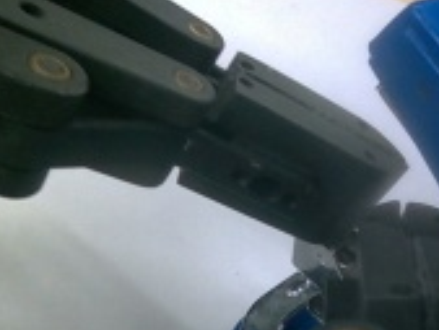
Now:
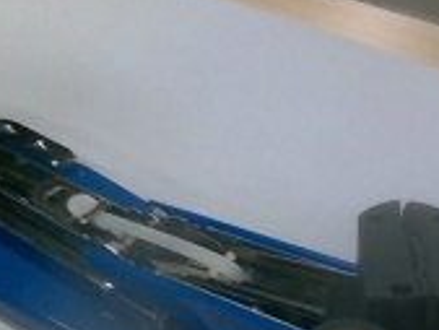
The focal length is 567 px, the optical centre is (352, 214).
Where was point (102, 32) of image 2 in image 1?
hidden
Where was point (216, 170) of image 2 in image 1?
out of view
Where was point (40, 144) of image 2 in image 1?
out of view
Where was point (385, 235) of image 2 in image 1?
on the gripper
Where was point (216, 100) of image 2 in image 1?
out of view
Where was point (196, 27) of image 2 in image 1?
out of view
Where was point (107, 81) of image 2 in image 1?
out of view
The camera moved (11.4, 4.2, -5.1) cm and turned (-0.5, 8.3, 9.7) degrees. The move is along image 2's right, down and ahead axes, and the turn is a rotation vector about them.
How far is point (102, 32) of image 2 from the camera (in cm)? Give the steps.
In image 1: hidden, so can't triangulate
Depth ~ 30.2 cm
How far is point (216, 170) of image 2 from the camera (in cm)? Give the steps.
In image 1: out of view, so can't triangulate
Depth ~ 22.1 cm
